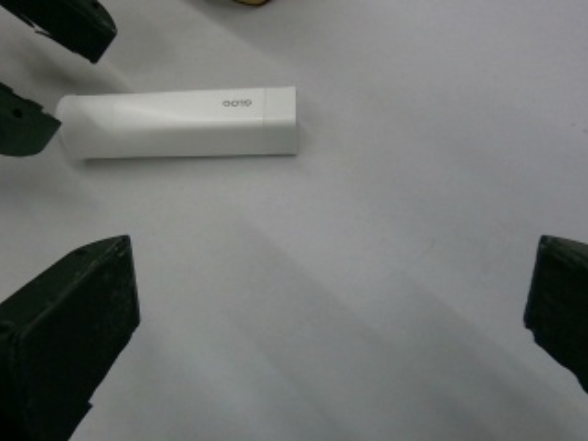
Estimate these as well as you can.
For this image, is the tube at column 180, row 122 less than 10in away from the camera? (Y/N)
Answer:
Y.
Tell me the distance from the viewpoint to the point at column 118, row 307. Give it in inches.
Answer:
Around 2.9in.
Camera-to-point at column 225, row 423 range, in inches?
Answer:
About 4.5in from the camera.
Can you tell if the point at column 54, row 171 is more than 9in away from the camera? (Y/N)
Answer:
N.
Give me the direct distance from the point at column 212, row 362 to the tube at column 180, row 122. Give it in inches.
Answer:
Close to 3.3in.
